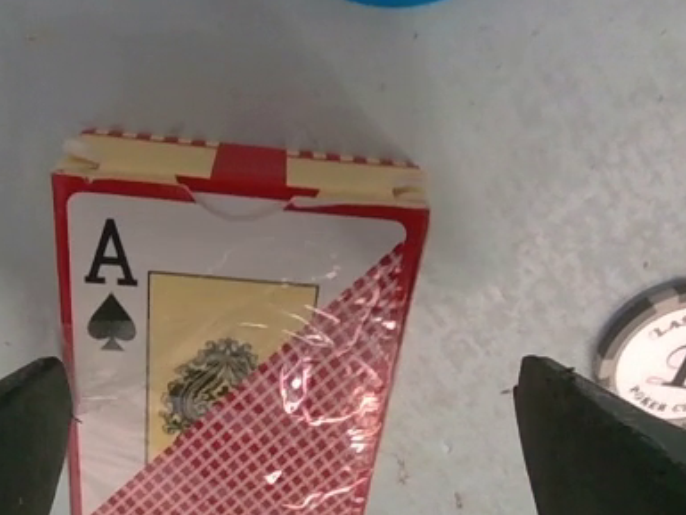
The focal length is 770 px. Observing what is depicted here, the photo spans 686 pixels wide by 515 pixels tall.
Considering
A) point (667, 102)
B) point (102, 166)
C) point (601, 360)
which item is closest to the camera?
point (102, 166)

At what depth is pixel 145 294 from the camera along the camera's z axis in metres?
0.138

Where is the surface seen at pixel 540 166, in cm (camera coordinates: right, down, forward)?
(3.9, -1.8, 15.4)

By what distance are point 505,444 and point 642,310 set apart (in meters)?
0.047

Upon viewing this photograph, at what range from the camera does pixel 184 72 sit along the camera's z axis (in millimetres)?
140

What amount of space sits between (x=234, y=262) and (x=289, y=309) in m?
0.014

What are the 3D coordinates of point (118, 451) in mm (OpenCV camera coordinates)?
(-47, 41, 156)

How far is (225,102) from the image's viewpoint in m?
0.143

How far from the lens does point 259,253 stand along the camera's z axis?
0.136 metres

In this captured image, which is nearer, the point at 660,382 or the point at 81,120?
the point at 81,120

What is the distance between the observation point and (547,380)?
0.131 m

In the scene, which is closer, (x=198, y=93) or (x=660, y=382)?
(x=198, y=93)

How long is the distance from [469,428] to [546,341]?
0.096 feet

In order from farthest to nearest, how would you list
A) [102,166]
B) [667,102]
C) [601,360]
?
[601,360] → [667,102] → [102,166]

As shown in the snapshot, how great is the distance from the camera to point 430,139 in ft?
0.491

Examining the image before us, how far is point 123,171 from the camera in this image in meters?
0.129

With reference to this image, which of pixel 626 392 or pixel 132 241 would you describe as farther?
pixel 626 392

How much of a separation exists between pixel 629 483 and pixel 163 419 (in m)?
0.091

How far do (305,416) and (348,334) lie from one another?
0.021 meters

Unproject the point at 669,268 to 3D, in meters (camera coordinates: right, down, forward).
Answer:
(0.069, 0.002, 0.167)

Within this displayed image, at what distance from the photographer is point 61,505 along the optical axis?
0.190 metres

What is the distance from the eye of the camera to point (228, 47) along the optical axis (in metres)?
0.139

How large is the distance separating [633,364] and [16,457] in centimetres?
13.1
